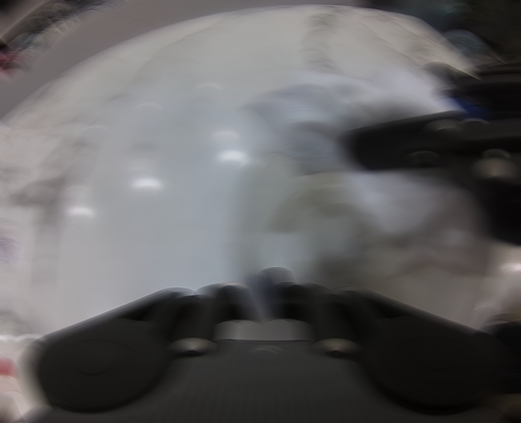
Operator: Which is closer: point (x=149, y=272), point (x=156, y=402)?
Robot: Point (x=156, y=402) is in front.
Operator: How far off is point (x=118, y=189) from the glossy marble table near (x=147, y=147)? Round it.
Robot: ~5 centimeters
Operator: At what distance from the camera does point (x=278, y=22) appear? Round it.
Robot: 30 centimeters from the camera.
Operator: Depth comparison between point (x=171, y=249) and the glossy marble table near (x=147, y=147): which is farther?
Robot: Probably the glossy marble table near (x=147, y=147).
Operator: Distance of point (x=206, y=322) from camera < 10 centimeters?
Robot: yes
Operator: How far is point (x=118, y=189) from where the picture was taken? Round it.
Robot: Approximately 19 centimeters.
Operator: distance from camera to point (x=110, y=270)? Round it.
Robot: The camera is 17 centimeters from point (x=110, y=270).
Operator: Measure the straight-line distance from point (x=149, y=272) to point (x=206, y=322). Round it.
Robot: 12 centimeters or so.
